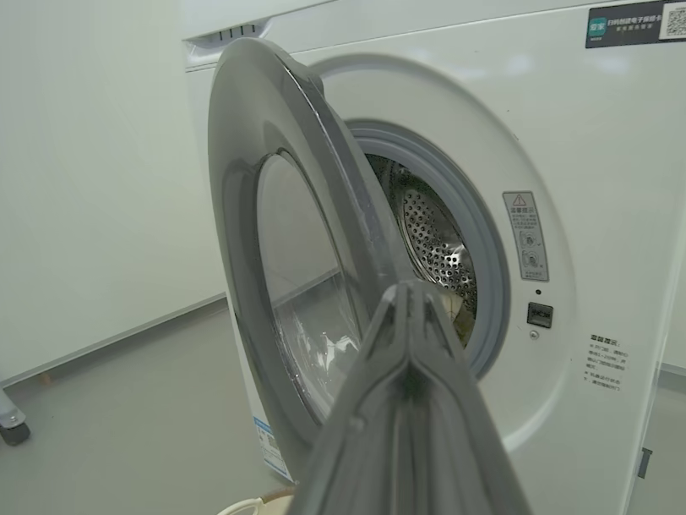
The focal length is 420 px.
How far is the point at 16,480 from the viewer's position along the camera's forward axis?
898 millimetres

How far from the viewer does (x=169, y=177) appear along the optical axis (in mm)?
1360

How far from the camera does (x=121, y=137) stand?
48.58 inches

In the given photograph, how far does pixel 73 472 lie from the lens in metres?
0.910

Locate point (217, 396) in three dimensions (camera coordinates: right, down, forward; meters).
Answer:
(-0.300, 0.337, 1.102)

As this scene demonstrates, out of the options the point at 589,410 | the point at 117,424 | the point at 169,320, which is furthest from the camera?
the point at 169,320

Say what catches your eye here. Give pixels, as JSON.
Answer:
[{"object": "steel drum", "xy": [431, 235]}]

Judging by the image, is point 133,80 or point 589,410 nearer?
point 589,410

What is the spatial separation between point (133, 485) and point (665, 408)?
3.681 feet

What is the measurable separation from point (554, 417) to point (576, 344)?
0.258ft

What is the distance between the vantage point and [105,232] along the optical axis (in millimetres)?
1271

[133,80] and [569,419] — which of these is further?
[133,80]

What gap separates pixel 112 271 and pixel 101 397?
359 millimetres

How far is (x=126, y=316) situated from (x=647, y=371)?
1.401 meters

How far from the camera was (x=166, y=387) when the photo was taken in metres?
1.161

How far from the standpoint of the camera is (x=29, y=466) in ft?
3.073

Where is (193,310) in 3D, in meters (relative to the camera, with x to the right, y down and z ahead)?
(-0.517, 0.185, 1.595)

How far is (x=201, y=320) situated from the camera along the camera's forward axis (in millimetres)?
1512
